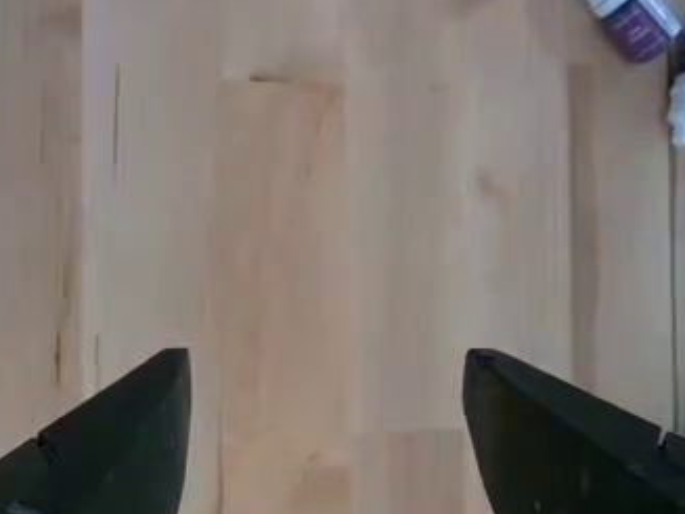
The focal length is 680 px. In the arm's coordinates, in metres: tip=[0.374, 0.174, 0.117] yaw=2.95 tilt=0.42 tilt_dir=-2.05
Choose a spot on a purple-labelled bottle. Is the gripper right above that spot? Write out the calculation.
Purple-labelled bottle: pixel (644, 28)
Going straight down, the gripper lands at: (266, 340)
Error right in the picture ≈ 0.136 m
Error up in the picture ≈ 0.111 m
Picture right, in the arm's axes = (cos(yaw), sin(yaw)) = (cos(2.95), sin(2.95)) = (-0.982, 0.190)
Picture up, in the arm's axes = (-sin(yaw), cos(yaw)) = (-0.190, -0.982)
Move = error right * picture right + error up * picture up = 0.136 * (-0.982, 0.190) + 0.111 * (-0.190, -0.982) = (-0.155, -0.083) m
New position = tip + move = (0.374, 0.174) + (-0.155, -0.083) = (0.219, 0.091) m
Distance to move = sqrt((-0.155)^2 + (-0.083)^2) = 0.176 m
Lined up (within 0.02 m)? 0.176 >= 0.02, so no
